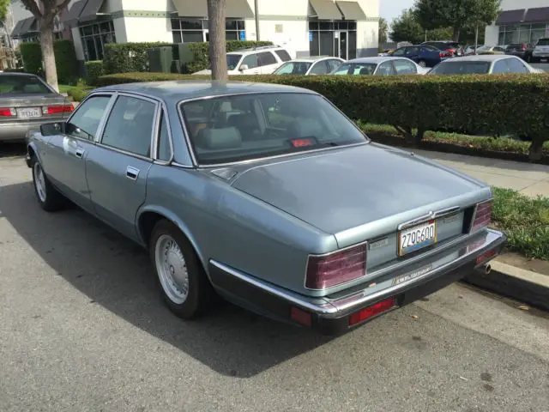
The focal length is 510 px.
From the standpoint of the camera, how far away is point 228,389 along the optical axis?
9.47 ft

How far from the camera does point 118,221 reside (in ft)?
13.8

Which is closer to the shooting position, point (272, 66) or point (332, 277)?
point (332, 277)

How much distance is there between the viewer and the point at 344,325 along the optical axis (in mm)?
2639

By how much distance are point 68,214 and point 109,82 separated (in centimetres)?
1302

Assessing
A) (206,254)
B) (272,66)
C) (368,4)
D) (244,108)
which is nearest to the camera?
(206,254)

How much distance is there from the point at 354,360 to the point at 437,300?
1.08m

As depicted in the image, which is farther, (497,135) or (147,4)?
(147,4)

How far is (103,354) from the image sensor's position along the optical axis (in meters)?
3.25

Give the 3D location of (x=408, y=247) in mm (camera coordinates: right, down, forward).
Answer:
(775, 240, 2967)

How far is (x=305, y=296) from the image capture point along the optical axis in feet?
8.75

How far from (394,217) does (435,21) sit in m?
42.9

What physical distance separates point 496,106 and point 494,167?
0.89m

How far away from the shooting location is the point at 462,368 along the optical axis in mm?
3037

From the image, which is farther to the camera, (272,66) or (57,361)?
(272,66)

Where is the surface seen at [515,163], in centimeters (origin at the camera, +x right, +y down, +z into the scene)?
(346, -61, 738)

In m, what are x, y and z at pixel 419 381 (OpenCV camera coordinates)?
(0.83, 1.00, 2.92)

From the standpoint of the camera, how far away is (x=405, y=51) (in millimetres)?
33938

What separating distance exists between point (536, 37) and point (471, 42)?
47.0ft

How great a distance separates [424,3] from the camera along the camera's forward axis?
41.9 meters

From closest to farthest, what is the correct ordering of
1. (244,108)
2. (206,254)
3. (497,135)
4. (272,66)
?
(206,254) → (244,108) → (497,135) → (272,66)

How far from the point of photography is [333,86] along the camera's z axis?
9.69 metres

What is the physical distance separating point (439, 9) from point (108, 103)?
4092 cm
